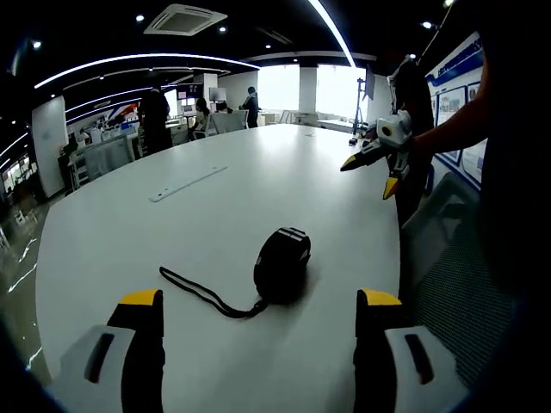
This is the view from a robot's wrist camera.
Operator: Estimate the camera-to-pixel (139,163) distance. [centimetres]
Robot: Roughly 76.4 cm.
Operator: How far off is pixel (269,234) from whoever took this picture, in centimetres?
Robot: It's roughly 33.2 cm from the lens.
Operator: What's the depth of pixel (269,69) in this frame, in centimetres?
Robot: The depth is 501.9 cm.
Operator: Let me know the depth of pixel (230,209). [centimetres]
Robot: About 40.1 cm.
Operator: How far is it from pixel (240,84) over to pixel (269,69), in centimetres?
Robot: Just about 134.1 cm.
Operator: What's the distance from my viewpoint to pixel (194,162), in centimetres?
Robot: I'd say 70.4 cm.
